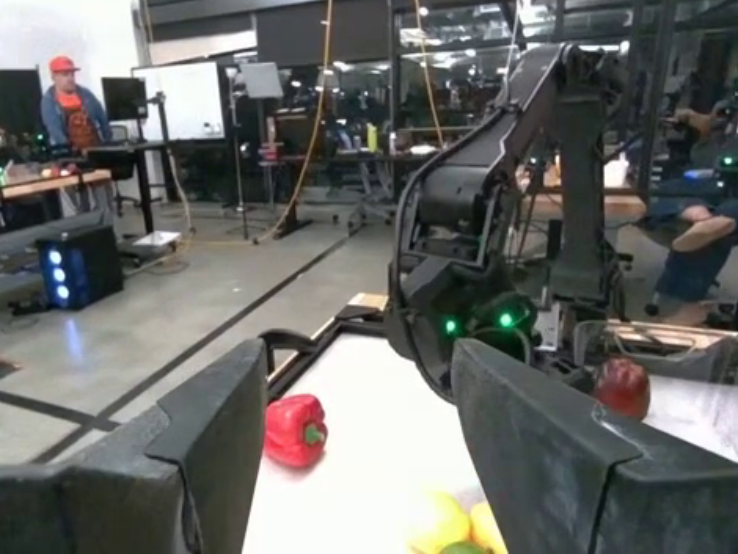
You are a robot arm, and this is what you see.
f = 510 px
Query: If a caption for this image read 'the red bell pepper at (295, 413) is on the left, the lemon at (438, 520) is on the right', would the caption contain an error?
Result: No.
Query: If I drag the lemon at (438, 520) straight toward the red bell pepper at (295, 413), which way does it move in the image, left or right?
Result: Left.
